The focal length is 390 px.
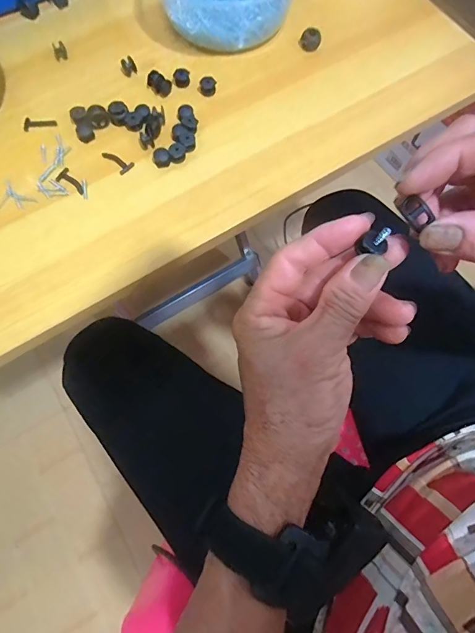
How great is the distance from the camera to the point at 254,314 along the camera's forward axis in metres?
0.193

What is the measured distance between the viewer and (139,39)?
36.2cm

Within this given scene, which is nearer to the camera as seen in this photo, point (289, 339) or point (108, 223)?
point (289, 339)

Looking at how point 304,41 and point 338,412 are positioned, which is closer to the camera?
point 338,412

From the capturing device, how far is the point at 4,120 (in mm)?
332

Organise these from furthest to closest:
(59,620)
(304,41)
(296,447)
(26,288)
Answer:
1. (59,620)
2. (304,41)
3. (26,288)
4. (296,447)

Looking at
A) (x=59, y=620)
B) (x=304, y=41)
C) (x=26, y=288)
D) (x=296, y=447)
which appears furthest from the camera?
(x=59, y=620)

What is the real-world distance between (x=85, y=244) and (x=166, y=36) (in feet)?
0.731

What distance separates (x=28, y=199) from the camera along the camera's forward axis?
1.000ft

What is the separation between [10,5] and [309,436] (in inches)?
18.76

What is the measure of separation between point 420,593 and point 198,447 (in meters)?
0.226

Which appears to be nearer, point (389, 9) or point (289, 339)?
point (289, 339)

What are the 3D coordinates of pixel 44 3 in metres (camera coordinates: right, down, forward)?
(-0.186, -0.302, 0.371)

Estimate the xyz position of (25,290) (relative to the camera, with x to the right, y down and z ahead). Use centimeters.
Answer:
(-15.7, -1.9, 28.5)

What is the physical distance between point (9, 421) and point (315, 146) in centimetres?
72.6

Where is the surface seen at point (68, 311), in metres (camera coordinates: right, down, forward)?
(-0.121, -0.004, 0.277)

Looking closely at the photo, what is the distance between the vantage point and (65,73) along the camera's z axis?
0.351 m

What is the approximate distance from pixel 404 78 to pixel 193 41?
19.5 cm

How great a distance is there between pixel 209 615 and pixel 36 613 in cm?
65.7

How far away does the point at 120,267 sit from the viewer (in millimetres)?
289

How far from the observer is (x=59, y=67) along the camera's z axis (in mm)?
353

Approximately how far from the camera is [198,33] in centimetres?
34.1

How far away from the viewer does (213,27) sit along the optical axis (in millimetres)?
341
